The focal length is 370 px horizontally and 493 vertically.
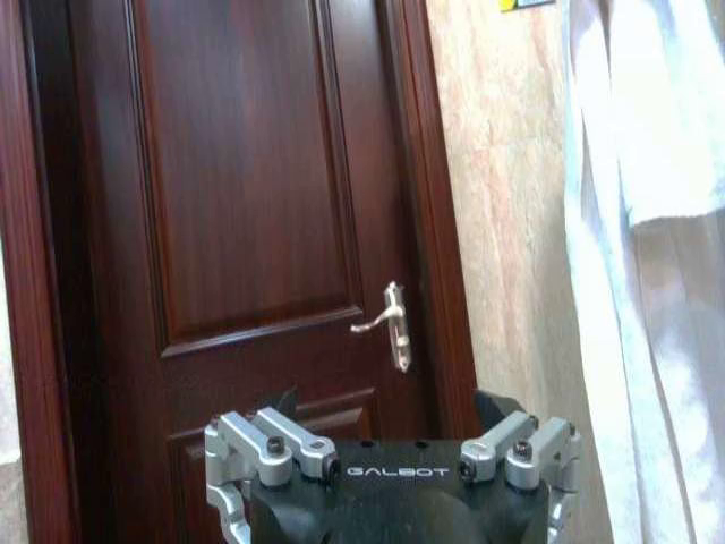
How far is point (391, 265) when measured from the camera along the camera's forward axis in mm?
825

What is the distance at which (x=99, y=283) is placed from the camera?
78.7 cm

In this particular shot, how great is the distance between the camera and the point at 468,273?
28.90 inches

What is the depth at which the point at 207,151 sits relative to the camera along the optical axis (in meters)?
0.819

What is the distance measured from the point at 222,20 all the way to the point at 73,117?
0.357 m

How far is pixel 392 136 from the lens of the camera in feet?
2.743

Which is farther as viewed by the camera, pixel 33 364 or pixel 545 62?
pixel 545 62

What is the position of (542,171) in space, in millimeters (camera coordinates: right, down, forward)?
(354, -156, 752)

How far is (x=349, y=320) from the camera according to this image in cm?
81.6

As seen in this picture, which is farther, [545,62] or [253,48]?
[253,48]

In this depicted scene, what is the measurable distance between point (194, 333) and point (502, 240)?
2.188 feet

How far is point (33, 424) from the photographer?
65.6 centimetres

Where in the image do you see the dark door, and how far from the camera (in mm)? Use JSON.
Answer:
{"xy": [262, 204], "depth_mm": 821}

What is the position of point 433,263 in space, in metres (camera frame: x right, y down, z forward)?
(0.126, -0.015, 0.720)

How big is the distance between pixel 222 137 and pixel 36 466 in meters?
0.579

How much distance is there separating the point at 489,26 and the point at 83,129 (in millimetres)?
892

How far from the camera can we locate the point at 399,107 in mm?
779

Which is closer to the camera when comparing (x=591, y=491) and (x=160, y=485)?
(x=591, y=491)
